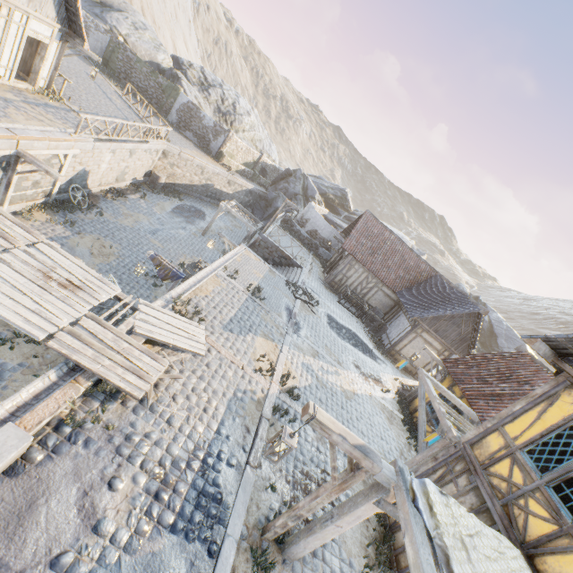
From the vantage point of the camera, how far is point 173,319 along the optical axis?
26.6ft

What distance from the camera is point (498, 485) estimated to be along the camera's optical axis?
20.3 feet

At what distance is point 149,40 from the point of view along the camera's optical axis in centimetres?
2944

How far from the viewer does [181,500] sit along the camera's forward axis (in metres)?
5.08

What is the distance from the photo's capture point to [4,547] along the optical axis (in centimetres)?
349

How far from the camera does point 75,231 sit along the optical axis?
1332cm

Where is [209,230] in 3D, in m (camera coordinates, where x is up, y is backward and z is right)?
(4.31, -22.08, -5.97)

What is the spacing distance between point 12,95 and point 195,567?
1757 centimetres

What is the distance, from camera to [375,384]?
1423 centimetres

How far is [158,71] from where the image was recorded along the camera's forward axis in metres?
29.9

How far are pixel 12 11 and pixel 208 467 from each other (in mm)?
17261

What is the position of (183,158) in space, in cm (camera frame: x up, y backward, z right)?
(1059, -2362, -845)

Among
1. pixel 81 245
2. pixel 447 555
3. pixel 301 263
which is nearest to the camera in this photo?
pixel 447 555

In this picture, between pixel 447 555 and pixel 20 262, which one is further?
pixel 20 262

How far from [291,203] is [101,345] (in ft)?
53.9

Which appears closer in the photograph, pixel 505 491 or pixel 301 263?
pixel 505 491

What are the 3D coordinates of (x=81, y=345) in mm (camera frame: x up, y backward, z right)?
(-1166, -5695, -4067)

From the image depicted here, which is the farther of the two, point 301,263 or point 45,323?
point 301,263

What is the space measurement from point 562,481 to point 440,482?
260 cm

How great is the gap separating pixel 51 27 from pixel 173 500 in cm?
1865

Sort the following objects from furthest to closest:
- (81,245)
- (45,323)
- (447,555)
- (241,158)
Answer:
1. (241,158)
2. (81,245)
3. (45,323)
4. (447,555)

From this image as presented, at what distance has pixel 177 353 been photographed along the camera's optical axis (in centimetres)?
750

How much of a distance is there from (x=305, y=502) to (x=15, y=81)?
19.4m
